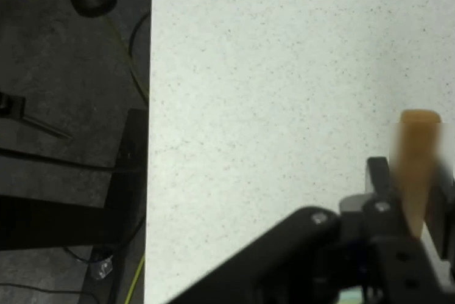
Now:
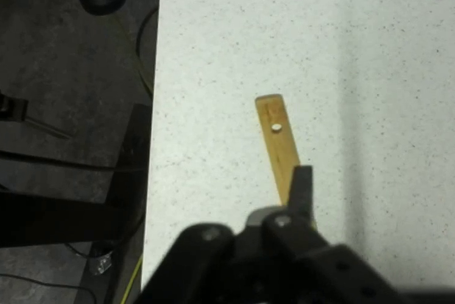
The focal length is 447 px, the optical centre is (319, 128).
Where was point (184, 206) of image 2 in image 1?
[184, 187]
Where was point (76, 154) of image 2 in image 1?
[73, 162]
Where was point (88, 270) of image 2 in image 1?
[89, 275]
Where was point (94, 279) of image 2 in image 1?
[95, 284]
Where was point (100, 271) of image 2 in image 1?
[101, 276]
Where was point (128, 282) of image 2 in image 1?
[130, 286]
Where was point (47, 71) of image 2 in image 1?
[40, 80]
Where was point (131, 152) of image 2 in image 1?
[128, 157]
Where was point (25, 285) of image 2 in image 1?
[26, 294]
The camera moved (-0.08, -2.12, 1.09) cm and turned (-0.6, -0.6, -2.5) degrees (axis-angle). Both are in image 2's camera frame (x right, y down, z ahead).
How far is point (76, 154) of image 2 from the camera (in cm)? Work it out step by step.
Same point in image 1: (73, 162)
Lens distortion: small
Corrected for the turn = (73, 162) rotated by (0.6, 0.6, 2.5) degrees = (78, 147)
Parallax in y = 147 − 154 = -7 px, too small to triangulate
Estimated depth ≈ 116.5 cm
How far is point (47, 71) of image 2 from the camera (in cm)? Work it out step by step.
Same point in image 1: (40, 80)
Lens distortion: small
Corrected for the turn = (40, 80) rotated by (0.6, 0.6, 2.5) degrees = (49, 64)
Parallax in y = 64 − 71 = -7 px, too small to triangulate
Estimated depth ≈ 121.1 cm
